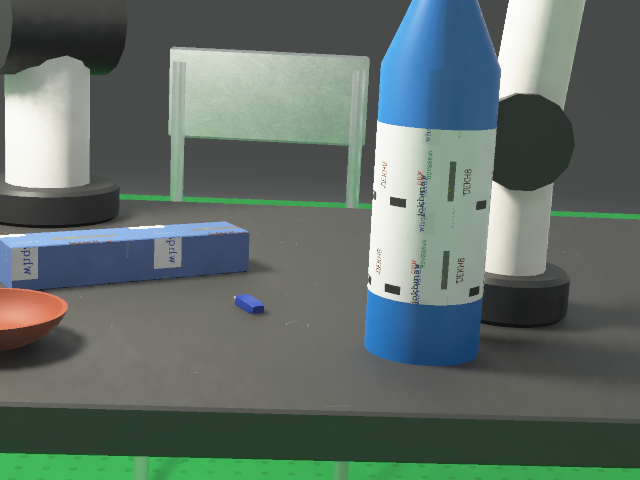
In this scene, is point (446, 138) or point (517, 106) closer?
point (446, 138)

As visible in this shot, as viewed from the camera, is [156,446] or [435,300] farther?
[435,300]

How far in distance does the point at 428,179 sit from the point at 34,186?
0.526 m

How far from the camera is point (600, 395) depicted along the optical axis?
25.35 inches

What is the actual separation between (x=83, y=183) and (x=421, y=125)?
0.522 metres

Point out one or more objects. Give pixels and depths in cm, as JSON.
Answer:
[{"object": "plug", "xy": [249, 304], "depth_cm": 77.8}]

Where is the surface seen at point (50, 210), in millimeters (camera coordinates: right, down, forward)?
(-258, -28, 1031)

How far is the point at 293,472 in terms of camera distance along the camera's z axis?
2.232m

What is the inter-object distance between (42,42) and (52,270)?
0.291 meters

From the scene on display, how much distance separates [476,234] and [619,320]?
0.196 metres

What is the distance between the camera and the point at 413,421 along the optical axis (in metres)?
0.599

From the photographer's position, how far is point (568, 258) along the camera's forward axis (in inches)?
40.11

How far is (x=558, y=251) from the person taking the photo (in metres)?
1.048

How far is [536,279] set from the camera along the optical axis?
2.551ft

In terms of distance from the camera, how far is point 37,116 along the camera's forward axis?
3.413 ft

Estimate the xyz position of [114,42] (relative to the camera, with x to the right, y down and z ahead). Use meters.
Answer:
(-0.202, -0.194, 1.056)

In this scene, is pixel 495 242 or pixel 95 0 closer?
pixel 495 242

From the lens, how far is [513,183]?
0.761 metres
